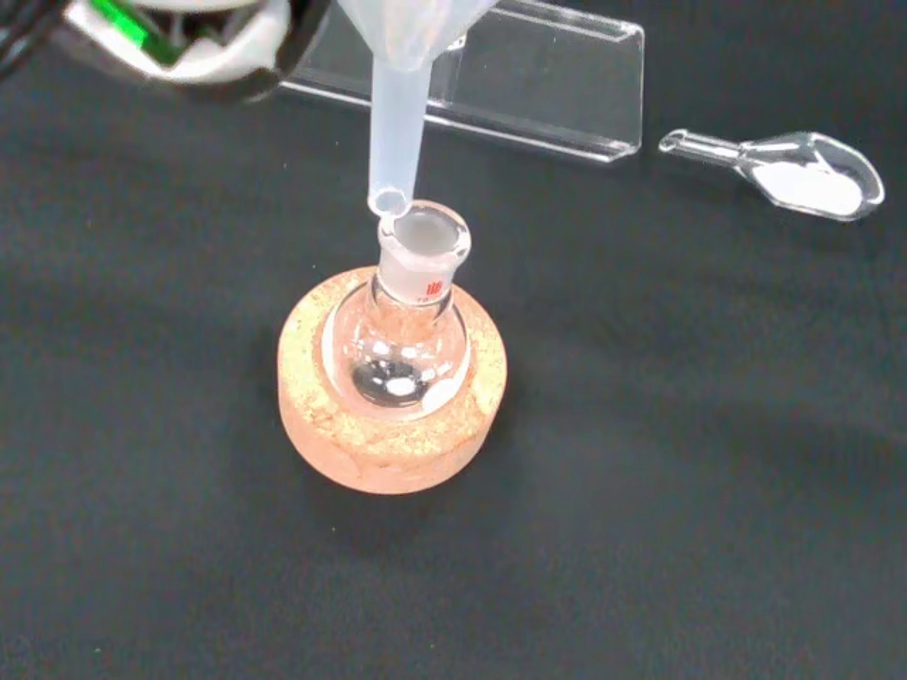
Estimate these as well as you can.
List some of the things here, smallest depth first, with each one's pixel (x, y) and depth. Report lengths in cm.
- cork ring stand: [356, 451]; 27.4 cm
- glass round-bottom flask: [396, 347]; 27.6 cm
- glass weighing funnel: [814, 173]; 41.9 cm
- clear acrylic stand: [529, 72]; 43.2 cm

